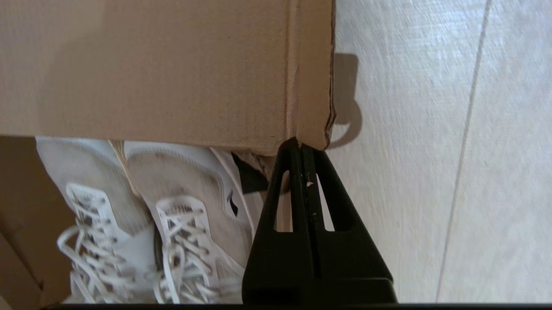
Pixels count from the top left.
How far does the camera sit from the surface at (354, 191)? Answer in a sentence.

The depth of the surface at (354, 191) is 0.260 m.

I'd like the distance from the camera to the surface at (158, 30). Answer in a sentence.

The surface at (158, 30) sits 0.166 m from the camera.

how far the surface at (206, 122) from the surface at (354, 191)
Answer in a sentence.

The surface at (206, 122) and the surface at (354, 191) are 0.155 m apart.

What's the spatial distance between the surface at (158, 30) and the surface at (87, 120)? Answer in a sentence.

Measured point to point, the surface at (158, 30) and the surface at (87, 120) are 0.078 m apart.

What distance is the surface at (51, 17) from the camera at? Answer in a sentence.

The surface at (51, 17) lies at roughly 0.171 m from the camera.

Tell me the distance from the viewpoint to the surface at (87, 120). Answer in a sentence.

The surface at (87, 120) sits 0.184 m from the camera.

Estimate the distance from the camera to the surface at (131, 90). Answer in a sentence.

The depth at the surface at (131, 90) is 0.179 m.

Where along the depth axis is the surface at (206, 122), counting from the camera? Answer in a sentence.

The depth of the surface at (206, 122) is 0.178 m.

